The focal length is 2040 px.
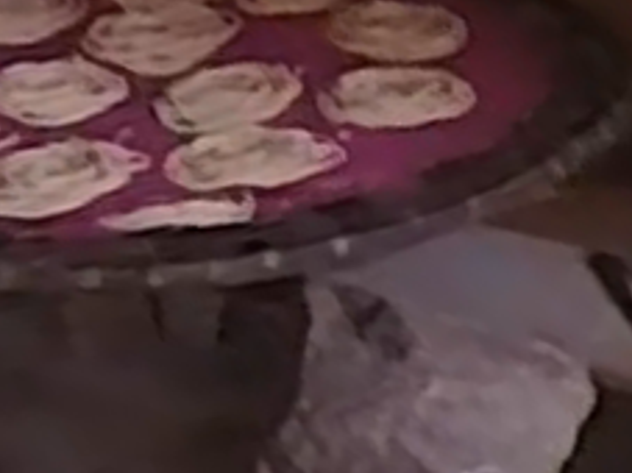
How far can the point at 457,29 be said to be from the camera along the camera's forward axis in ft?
3.384

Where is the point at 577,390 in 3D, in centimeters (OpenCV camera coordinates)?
(10.0, 5.9, 77.3)

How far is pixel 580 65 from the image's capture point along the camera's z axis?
3.234ft

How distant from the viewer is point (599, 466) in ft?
3.962

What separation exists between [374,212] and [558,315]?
3.47 inches

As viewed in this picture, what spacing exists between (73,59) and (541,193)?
0.856 ft

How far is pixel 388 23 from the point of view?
102.7cm

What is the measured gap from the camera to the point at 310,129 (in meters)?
0.928

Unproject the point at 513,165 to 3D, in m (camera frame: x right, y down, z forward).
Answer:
(0.084, -0.030, 0.869)

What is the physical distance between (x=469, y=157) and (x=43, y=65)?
228 millimetres

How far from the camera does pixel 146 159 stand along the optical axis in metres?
0.884

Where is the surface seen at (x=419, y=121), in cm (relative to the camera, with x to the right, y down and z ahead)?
(4.7, -5.3, 93.9)

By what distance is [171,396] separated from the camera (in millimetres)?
1475

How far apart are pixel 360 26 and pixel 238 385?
18.93 inches

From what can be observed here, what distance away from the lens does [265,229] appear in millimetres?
855

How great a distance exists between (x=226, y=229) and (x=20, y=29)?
24.8 cm

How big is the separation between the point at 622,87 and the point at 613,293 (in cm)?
12.6

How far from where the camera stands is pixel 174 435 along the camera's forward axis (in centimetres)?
146.3
